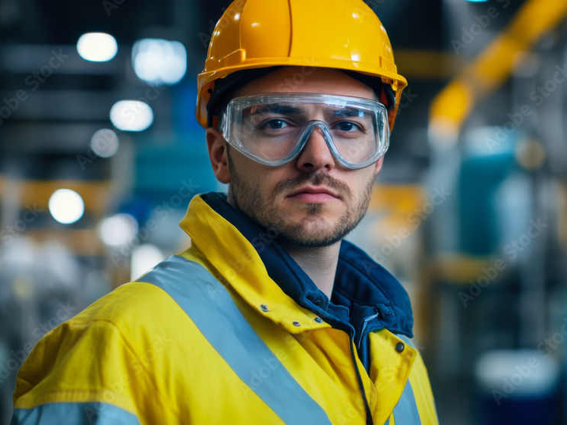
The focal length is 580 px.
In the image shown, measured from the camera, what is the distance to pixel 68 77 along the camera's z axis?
8324 mm

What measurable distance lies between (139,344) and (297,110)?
666 millimetres

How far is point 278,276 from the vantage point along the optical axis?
4.38 feet

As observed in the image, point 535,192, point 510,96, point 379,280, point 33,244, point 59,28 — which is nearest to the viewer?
point 379,280

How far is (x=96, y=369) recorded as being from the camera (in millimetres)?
1056

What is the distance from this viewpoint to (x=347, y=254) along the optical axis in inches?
69.6

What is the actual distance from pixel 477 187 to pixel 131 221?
2893 mm

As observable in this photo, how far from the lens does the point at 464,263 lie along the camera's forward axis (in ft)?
16.6

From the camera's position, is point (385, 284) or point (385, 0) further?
point (385, 0)

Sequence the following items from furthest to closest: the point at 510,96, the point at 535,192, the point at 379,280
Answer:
the point at 510,96 > the point at 535,192 > the point at 379,280

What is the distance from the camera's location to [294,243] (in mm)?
1417

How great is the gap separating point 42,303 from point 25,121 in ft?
9.30

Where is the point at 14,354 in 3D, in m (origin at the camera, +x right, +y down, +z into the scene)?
(-2.64, 1.40, 5.90)

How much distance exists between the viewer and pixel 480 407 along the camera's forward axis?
4876 mm

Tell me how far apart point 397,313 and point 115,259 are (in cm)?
509

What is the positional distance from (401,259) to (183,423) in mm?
8213

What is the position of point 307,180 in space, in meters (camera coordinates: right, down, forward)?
(0.06, -0.08, 1.39)

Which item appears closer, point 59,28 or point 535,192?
point 535,192

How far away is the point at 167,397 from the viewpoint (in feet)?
3.57

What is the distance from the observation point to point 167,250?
4.72 m

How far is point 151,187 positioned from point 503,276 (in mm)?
3055

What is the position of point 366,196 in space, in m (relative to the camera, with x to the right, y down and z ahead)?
(0.22, -0.04, 1.53)

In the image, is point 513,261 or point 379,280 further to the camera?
point 513,261
